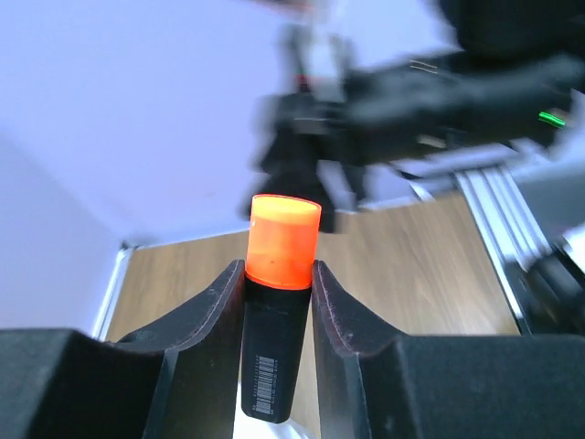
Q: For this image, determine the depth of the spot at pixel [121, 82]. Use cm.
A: It's about 55.5 centimetres away.
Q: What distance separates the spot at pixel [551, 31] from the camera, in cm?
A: Depth: 14.2 centimetres.
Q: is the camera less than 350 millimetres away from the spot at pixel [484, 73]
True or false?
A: True.
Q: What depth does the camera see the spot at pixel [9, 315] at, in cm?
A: 55.5 centimetres from the camera.
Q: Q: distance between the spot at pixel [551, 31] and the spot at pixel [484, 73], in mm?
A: Roughly 29 millimetres in a straight line.
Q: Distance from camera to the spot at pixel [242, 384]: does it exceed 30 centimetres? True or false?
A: False.
